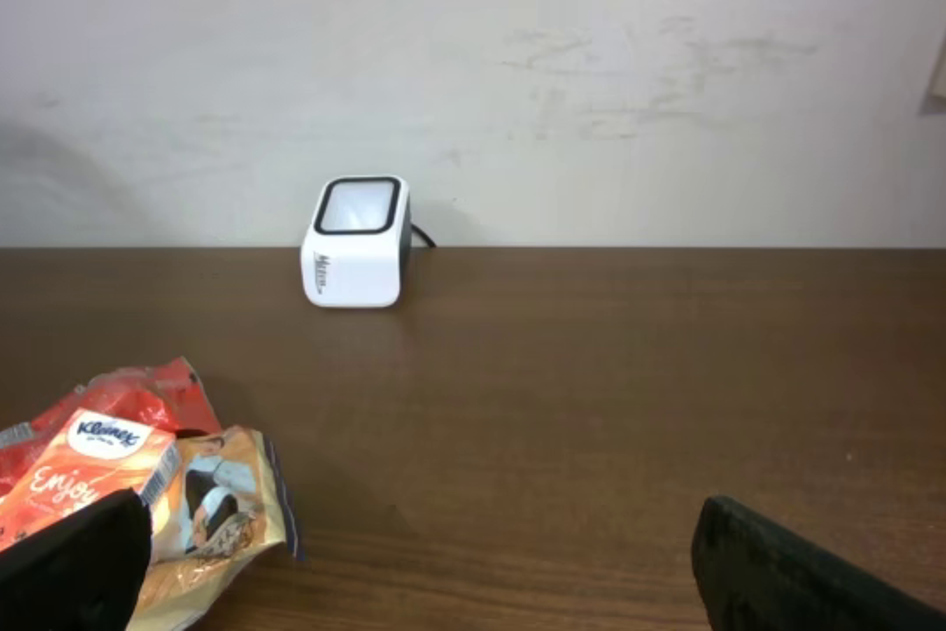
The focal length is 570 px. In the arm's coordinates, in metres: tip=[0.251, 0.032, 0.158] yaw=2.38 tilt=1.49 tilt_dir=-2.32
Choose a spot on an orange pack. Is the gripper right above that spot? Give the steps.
Orange pack: pixel (111, 454)
Where the gripper would land: below the image
Error right in the image ≈ -0.150 m
Error up in the image ≈ 0.128 m
Image right, in the arm's axes = (cos(yaw), sin(yaw)) = (cos(2.38), sin(2.38)) = (-0.724, 0.690)
Image up, in the arm's axes = (-sin(yaw), cos(yaw)) = (-0.690, -0.724)
Move = error right × image right + error up × image up = -0.150 × (-0.724, 0.690) + 0.128 × (-0.690, -0.724) = (0.020, -0.196) m
Goal = tip + move = (0.251, 0.032) + (0.020, -0.196) = (0.271, -0.164) m
Distance to move = √(0.020² + (-0.196)²) = 0.197 m
Lined up (within 0.02 m)? 0.197 ≥ 0.02, so no
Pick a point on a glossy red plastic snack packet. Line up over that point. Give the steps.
Glossy red plastic snack packet: pixel (153, 397)
Where the gripper would land: below the image
Error right in the image ≈ -0.168 m
Error up in the image ≈ 0.203 m
Image right, in the arm's axes = (cos(yaw), sin(yaw)) = (cos(2.38), sin(2.38)) = (-0.724, 0.690)
Image up, in the arm's axes = (-sin(yaw), cos(yaw)) = (-0.690, -0.724)
Move = error right × image right + error up × image up = -0.168 × (-0.724, 0.690) + 0.203 × (-0.690, -0.724) = (-0.018, -0.263) m
Goal = tip + move = (0.251, 0.032) + (-0.018, -0.263) = (0.233, -0.231) m
Distance to move = √((-0.018)² + (-0.263)²) = 0.264 m
Lined up to begin with (within 0.02 m)? 0.264 ≥ 0.02, so no
